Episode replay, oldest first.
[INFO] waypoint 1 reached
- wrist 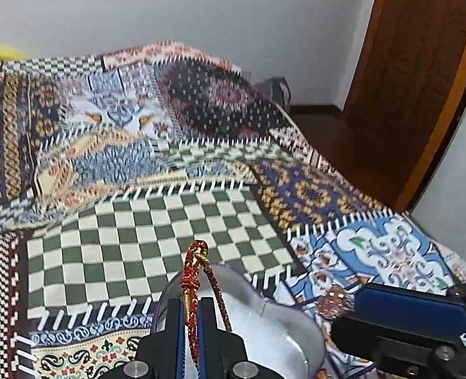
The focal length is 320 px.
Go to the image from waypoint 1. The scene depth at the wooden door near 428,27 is 1.4 m.
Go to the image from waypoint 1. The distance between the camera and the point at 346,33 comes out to 1.8 m.
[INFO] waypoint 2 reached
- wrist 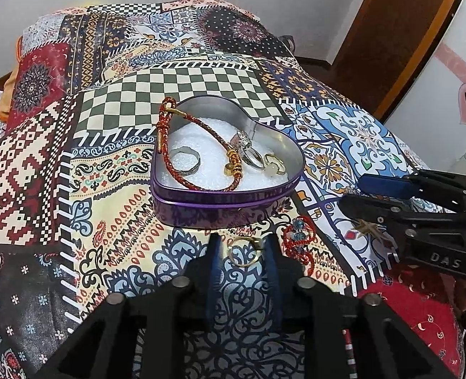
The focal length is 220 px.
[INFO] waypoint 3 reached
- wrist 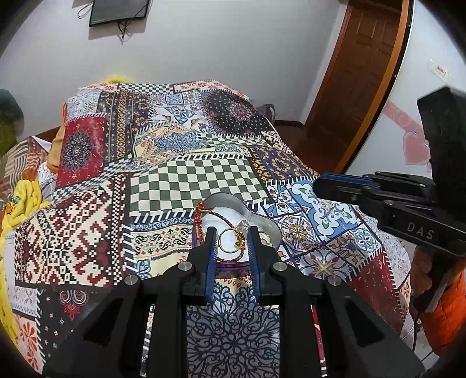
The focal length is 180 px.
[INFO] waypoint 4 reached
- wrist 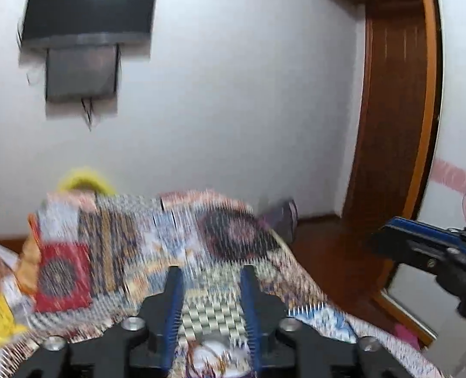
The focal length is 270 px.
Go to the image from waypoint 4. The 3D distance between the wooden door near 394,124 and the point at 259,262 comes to 1.7 m.
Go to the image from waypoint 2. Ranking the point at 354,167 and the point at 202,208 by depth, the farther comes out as the point at 354,167.
